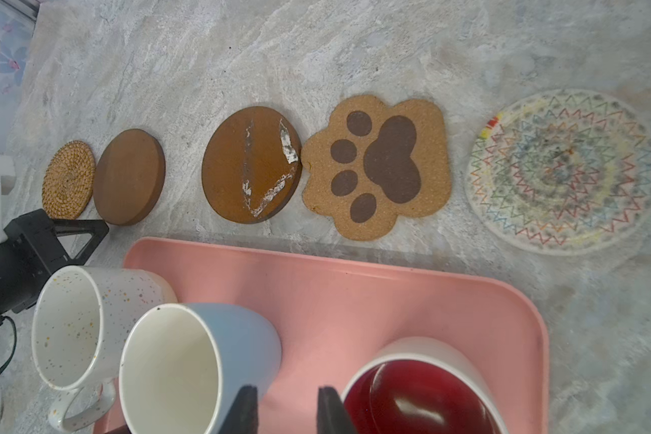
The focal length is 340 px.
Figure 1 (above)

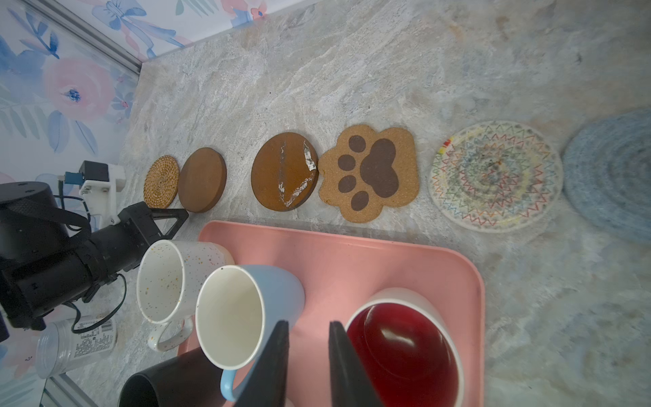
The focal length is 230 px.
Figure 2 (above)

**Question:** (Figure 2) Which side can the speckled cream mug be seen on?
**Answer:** left

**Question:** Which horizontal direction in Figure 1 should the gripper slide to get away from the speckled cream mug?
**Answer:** right

